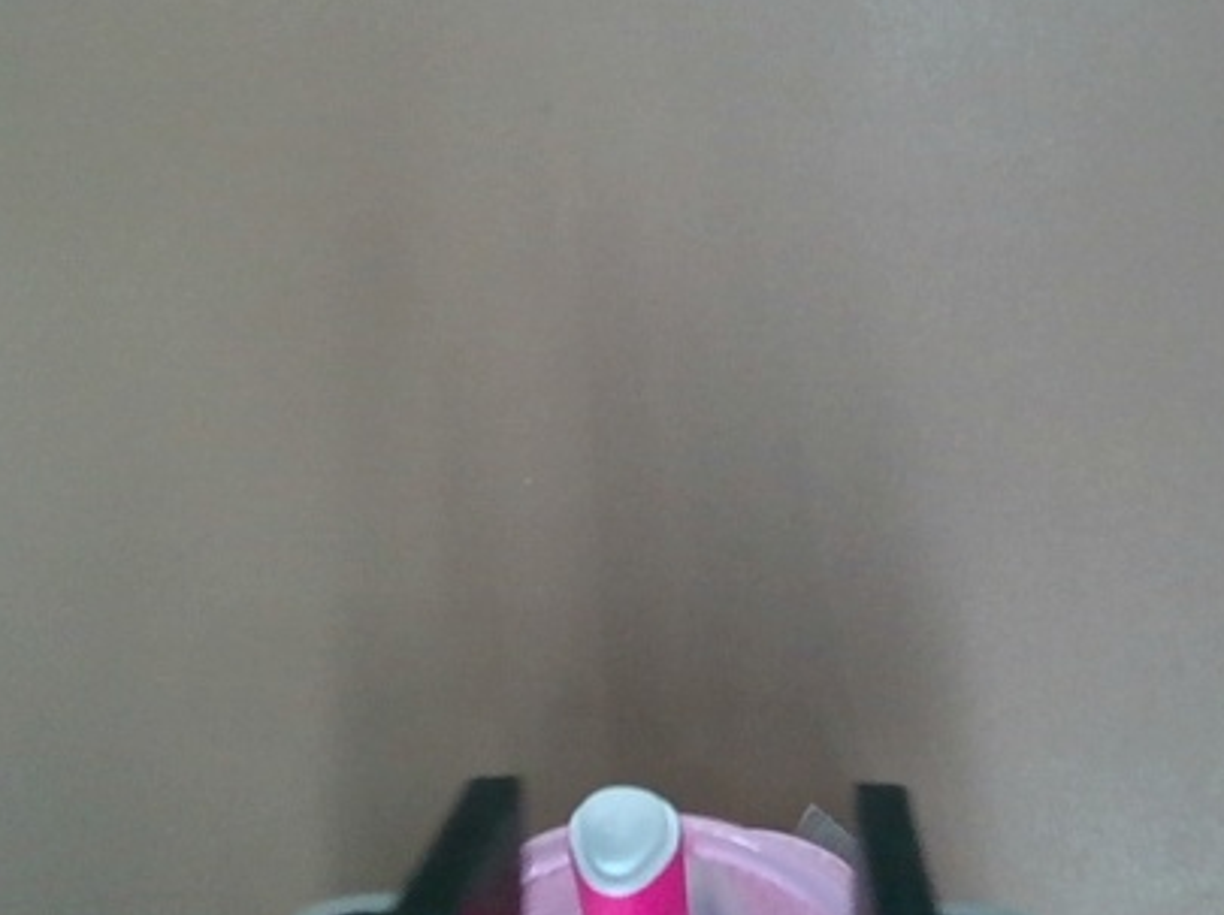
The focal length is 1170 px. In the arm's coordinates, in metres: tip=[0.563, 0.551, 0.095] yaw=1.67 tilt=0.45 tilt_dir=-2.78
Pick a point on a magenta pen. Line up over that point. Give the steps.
Magenta pen: pixel (624, 831)
Where the gripper would land: (694, 846)
Error right in the picture ≈ -0.010 m
Error up in the picture ≈ 0.002 m
Picture right, in the arm's axes = (cos(yaw), sin(yaw)) = (cos(1.67), sin(1.67)) = (-0.099, 0.995)
Picture up, in the arm's axes = (-sin(yaw), cos(yaw)) = (-0.995, -0.099)
Move = error right × picture right + error up × picture up = -0.010 × (-0.099, 0.995) + 0.002 × (-0.995, -0.099) = (-0.001, -0.010) m
Target = tip + move = (0.563, 0.551) + (-0.001, -0.010) = (0.562, 0.541) m
Distance to move = √((-0.001)² + (-0.010)²) = 0.010 m
Lined up already (within 0.02 m)? 0.010 < 0.02, so yes
